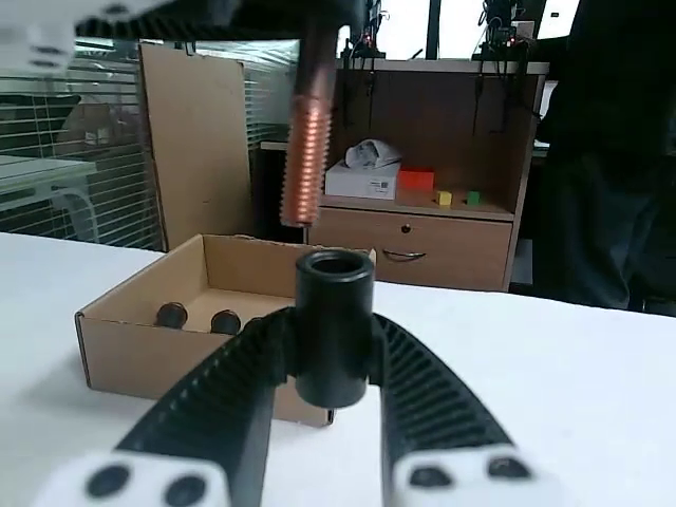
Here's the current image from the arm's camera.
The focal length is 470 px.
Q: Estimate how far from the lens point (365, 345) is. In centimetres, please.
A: 13 centimetres
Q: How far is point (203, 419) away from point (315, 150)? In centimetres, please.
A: 6 centimetres
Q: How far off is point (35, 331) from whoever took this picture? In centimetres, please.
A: 35 centimetres
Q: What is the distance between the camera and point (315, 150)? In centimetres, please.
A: 11 centimetres
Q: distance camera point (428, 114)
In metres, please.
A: 1.43 metres
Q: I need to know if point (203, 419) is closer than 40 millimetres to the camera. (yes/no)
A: no
